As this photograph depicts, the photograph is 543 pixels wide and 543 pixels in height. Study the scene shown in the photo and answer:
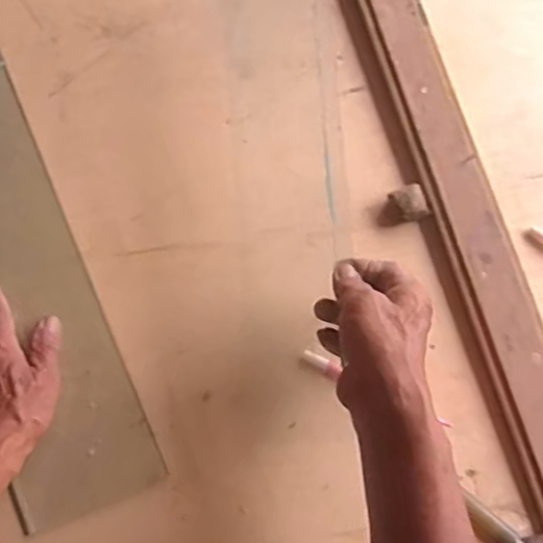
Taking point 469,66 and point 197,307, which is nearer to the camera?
point 197,307

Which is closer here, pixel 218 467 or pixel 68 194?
pixel 218 467

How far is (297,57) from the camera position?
0.662 meters

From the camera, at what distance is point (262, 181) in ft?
2.057

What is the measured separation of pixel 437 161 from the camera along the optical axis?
0.629 m

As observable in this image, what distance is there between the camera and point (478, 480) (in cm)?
55.7

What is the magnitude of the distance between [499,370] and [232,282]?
0.792 ft

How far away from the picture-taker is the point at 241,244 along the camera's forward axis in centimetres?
60.7

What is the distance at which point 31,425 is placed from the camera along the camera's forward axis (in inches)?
19.14

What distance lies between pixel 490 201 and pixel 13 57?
47.8 cm

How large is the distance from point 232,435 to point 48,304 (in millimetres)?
203

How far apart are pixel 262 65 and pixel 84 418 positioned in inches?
14.98

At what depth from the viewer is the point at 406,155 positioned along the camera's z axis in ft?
2.100

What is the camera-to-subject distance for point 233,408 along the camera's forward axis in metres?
0.553

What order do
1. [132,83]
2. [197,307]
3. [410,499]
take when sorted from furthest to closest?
1. [132,83]
2. [197,307]
3. [410,499]

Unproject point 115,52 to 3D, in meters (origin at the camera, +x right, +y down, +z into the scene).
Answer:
(-0.161, -0.218, 0.658)

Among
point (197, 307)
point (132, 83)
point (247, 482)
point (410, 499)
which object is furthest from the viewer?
point (132, 83)

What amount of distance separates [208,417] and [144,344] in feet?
0.288

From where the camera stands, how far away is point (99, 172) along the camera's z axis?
0.613 metres

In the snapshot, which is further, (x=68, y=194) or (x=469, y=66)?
(x=469, y=66)

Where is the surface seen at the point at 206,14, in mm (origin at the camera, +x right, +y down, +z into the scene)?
(-69, -252, 665)

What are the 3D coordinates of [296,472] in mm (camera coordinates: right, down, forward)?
(19, 171, 542)

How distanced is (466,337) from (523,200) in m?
0.144
